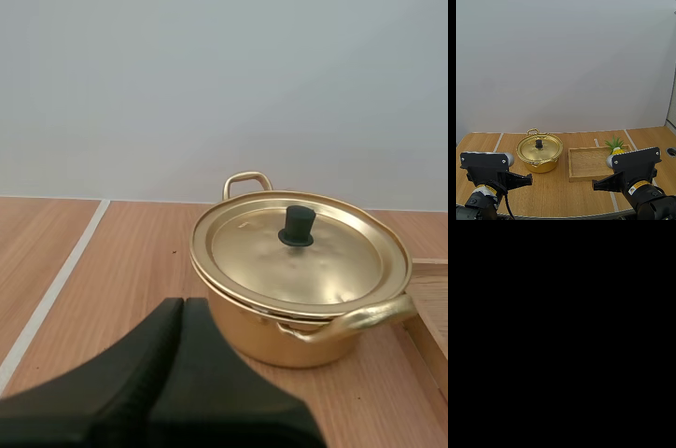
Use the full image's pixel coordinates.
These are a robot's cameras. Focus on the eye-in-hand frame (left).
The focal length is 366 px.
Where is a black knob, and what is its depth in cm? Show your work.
Pixel: (300, 227)
Opposite edges: (295, 246), (299, 206)
Size in the image = sqrt((299 - 295)**2 + (246 - 206)**2) = 40 px
Actual size ~ 3.2 cm
Distance = focal length * actual size / size in the image = 366 * 3.2 / 40 = 29.3 cm
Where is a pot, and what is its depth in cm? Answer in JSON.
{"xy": [288, 330], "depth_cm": 23.2}
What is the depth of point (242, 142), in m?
0.458
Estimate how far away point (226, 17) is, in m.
0.385
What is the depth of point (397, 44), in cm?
39.7
